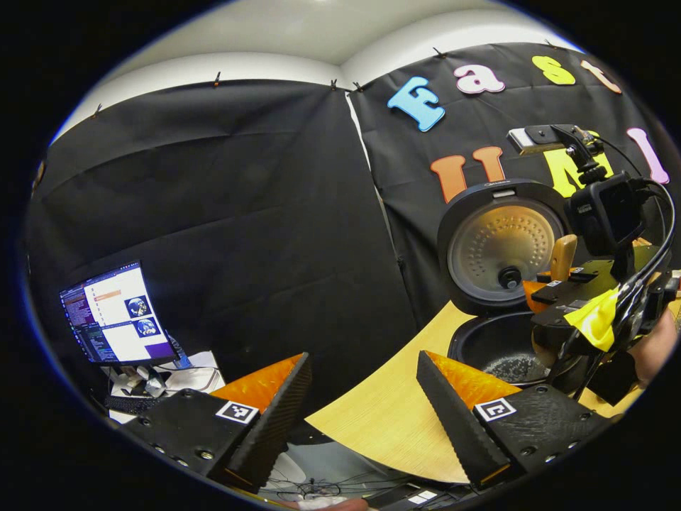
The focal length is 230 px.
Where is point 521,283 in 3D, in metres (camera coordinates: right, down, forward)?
(0.288, 0.051, 0.275)

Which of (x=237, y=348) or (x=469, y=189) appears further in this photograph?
(x=237, y=348)

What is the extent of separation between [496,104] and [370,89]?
0.68 metres

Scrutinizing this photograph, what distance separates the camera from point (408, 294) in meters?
1.10

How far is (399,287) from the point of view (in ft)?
3.64

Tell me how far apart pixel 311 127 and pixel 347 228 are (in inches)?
21.87

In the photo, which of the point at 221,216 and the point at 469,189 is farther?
the point at 221,216

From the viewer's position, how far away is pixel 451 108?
2.255 ft

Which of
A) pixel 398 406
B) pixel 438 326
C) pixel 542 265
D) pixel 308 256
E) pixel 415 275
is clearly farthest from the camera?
pixel 415 275

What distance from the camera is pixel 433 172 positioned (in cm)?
83.9

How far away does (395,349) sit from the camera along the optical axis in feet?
3.59

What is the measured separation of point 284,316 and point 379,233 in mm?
595

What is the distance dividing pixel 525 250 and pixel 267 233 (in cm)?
76.8

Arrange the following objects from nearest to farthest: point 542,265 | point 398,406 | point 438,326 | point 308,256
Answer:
point 542,265 → point 398,406 → point 438,326 → point 308,256

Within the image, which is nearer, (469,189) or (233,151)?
(469,189)

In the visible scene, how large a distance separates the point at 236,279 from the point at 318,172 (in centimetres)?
57.6

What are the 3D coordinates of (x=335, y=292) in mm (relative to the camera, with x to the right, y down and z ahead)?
(-24, 172, 931)

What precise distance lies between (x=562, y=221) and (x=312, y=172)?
870 millimetres

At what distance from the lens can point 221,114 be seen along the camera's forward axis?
2.125ft

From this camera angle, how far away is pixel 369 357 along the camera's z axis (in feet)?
3.32

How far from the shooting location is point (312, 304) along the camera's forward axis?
2.888 feet

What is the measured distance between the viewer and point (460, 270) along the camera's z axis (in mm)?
318

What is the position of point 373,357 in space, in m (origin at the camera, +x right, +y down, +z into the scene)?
(0.152, 0.580, 1.022)
